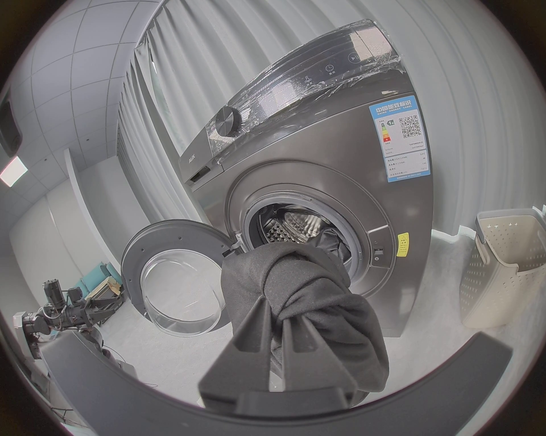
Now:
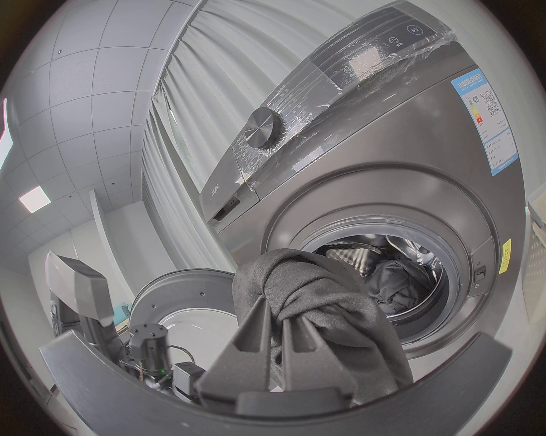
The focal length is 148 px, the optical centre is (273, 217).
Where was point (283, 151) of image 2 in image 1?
[239, 141]
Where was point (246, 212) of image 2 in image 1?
[214, 178]
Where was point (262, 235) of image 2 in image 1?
[225, 196]
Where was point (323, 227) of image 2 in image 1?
[264, 195]
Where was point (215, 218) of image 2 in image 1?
[191, 180]
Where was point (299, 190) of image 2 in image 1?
[249, 168]
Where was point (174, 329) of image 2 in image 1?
[158, 266]
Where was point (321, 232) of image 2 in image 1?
[262, 198]
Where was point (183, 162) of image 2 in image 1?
[162, 118]
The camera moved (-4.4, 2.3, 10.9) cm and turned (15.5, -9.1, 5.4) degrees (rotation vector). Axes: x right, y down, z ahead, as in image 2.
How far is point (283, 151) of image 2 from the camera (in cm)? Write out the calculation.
Match in image 1: (239, 141)
Lens distortion: too large to triangulate
Depth by eye ≈ 19.3 cm
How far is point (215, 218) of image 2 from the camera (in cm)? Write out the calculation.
Match in image 1: (191, 180)
Lens distortion: too large to triangulate
Depth by eye ≈ 36.4 cm
